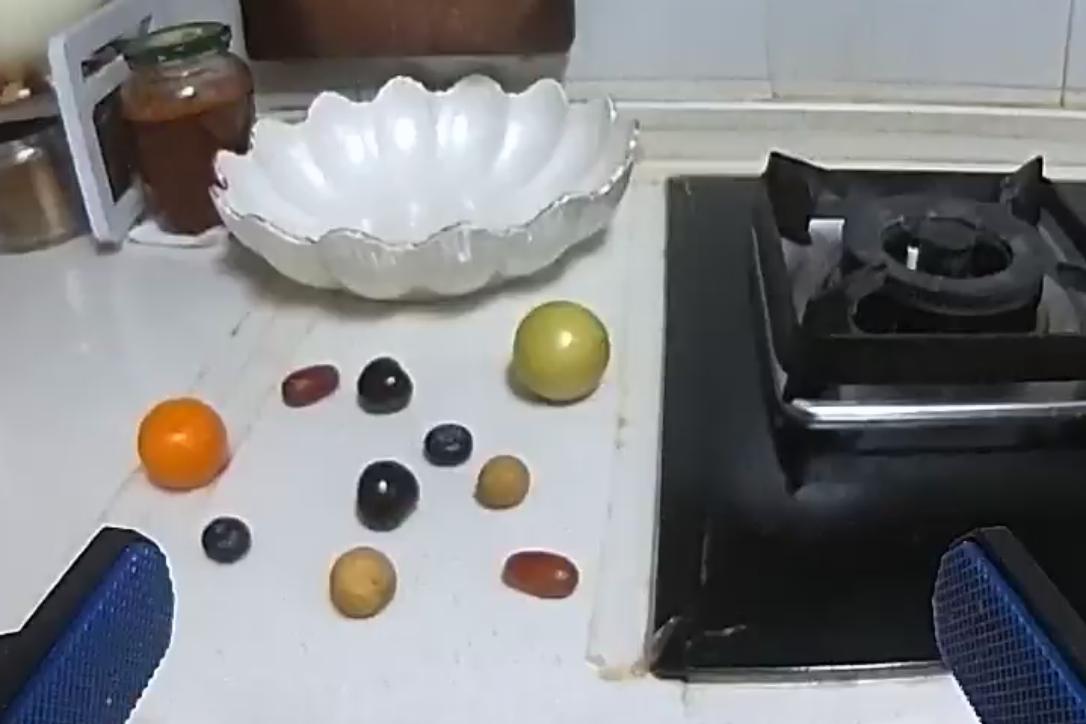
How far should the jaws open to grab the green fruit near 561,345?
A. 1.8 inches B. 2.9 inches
A
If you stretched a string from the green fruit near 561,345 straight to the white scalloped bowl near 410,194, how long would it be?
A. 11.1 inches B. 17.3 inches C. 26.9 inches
A
